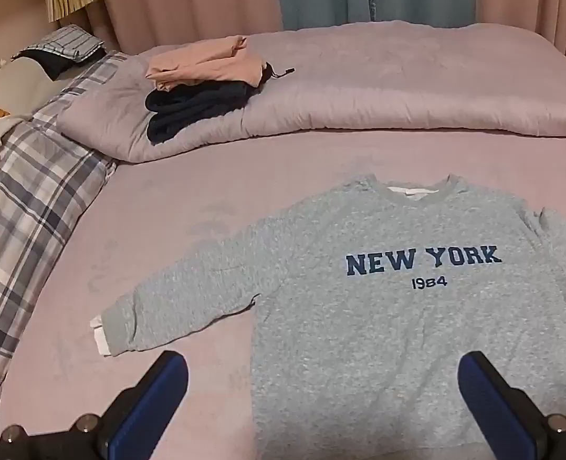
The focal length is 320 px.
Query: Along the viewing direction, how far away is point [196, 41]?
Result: 1.167 m
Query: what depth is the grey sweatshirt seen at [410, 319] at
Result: 0.330 m
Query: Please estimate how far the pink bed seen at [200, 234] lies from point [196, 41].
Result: 1.064 m
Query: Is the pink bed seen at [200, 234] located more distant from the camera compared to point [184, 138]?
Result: no
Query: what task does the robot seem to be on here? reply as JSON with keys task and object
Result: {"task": "folding clothes", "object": "grey sweatshirt"}
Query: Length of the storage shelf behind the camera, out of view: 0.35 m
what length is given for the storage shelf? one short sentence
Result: The storage shelf is 0.35 m long.
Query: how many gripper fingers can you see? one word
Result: Two
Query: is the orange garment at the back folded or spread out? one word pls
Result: Folded
